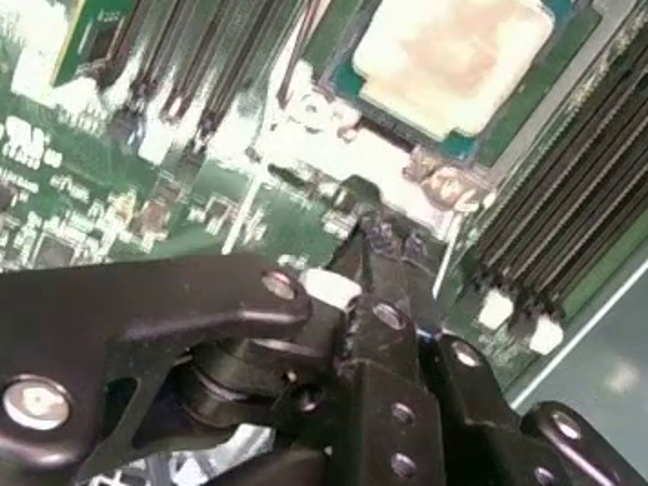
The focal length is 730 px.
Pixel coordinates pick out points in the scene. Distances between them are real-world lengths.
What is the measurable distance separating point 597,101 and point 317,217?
8.9cm

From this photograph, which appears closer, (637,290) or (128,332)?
(128,332)

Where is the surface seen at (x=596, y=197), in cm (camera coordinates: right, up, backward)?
(8.3, 1.4, -22.3)

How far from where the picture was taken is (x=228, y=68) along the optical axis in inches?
8.13

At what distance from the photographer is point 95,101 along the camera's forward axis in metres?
0.20

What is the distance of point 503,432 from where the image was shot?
0.327ft

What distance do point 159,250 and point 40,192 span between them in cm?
4.0

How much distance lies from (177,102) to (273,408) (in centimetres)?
12.2

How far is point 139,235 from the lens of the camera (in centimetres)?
23.5

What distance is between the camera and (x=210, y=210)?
0.23 meters

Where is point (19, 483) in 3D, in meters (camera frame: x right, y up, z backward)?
(-0.028, -0.022, -0.063)

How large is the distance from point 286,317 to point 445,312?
0.480 feet

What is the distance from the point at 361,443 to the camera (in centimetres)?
8.1

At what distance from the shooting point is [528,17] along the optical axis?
0.637 ft

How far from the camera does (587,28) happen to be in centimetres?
20.1

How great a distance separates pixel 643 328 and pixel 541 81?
80 mm

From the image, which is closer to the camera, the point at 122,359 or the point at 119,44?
the point at 122,359

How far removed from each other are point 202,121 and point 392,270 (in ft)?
0.30

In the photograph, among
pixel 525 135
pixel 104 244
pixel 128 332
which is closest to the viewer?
pixel 128 332

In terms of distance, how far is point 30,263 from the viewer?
9.46 inches

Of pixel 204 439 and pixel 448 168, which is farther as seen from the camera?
pixel 448 168

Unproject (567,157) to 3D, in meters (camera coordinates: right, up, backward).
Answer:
(0.072, 0.025, -0.217)

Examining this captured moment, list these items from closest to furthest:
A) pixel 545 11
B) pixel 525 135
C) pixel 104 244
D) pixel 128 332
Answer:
pixel 128 332, pixel 545 11, pixel 525 135, pixel 104 244
